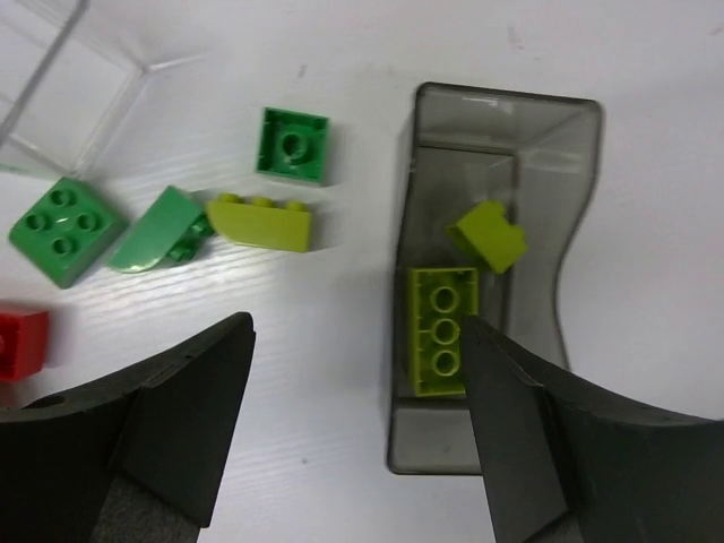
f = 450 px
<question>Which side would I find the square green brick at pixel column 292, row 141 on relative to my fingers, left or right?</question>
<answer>left</answer>
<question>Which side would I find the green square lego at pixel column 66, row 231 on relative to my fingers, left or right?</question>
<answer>left</answer>
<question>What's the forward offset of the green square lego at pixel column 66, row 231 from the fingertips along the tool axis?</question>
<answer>6.6 centimeters</answer>
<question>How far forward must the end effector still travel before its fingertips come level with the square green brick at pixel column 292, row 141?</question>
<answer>10.8 centimeters</answer>
